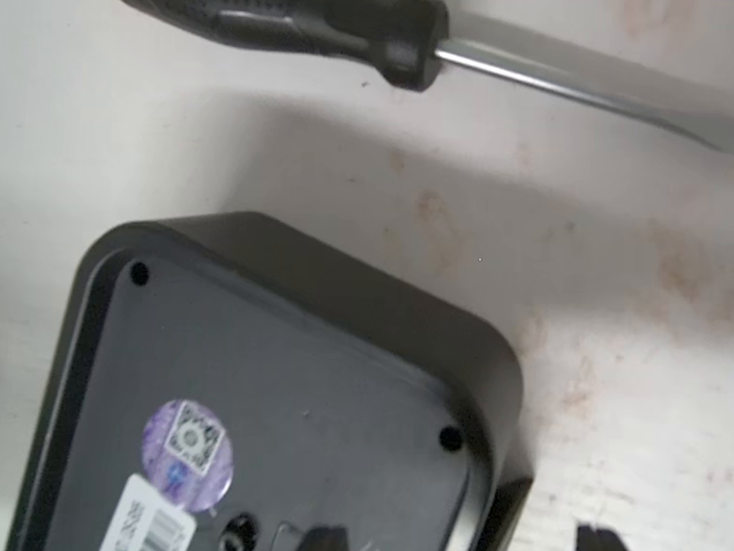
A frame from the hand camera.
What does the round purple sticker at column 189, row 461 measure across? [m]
approx. 0.023 meters
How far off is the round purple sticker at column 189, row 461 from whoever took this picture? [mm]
approx. 138 millimeters
